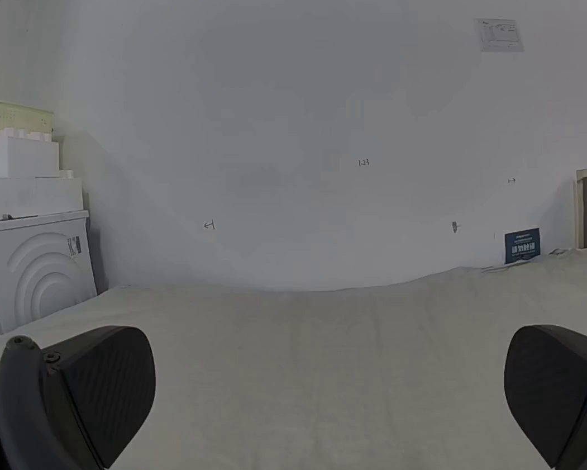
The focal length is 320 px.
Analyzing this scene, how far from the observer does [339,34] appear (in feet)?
3.55

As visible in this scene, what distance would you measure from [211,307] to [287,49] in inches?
40.48

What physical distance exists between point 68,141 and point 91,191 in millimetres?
326

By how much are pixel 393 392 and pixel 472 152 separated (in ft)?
3.18

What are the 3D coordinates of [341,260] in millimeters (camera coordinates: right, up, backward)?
(184, -100, -1223)

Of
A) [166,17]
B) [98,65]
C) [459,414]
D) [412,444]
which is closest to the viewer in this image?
[412,444]

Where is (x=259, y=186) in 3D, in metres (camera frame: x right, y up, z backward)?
(-0.136, 0.189, -1.237)

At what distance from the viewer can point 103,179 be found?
1.37m

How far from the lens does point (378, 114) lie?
3.652ft

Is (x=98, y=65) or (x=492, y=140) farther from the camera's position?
(x=98, y=65)

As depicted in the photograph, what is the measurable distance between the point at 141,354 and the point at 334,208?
44.72 inches

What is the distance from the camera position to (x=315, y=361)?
673 millimetres

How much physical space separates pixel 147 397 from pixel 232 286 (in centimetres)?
125.8

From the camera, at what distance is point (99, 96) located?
1.32 metres

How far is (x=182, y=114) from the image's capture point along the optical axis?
4.100 ft

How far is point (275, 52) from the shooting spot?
3.743 feet

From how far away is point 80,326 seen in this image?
2.754ft

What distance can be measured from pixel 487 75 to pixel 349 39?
1.968ft

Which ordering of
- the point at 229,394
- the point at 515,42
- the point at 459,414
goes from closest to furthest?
the point at 459,414 → the point at 229,394 → the point at 515,42

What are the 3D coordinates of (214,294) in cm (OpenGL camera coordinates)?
(-30.0, -23.4, -119.1)

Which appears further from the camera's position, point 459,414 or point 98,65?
point 98,65

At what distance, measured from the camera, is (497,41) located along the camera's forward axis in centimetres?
96.2

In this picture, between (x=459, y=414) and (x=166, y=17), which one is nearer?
(x=459, y=414)
